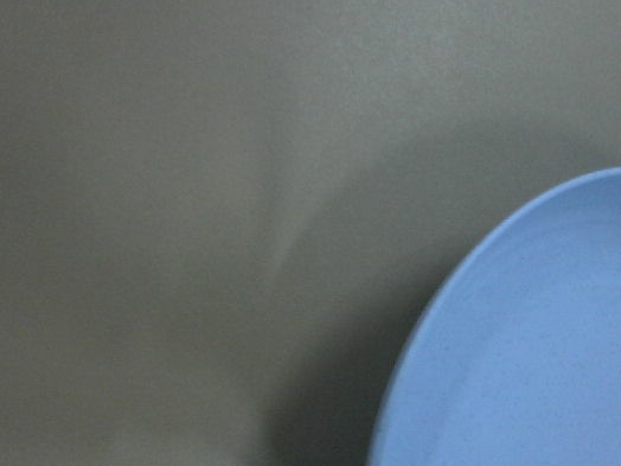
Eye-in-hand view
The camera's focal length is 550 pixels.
Depth comparison of the point at (536, 64) and the point at (497, 447): the farther is the point at (536, 64).
Relative to the camera, the point at (537, 211) sits at a depth of 18.1 cm.
Along the camera's viewing axis, the point at (50, 272) is 16.9 cm out.
The Euclidean distance from the point at (50, 272) to the point at (537, 211) measures 15.6 cm.
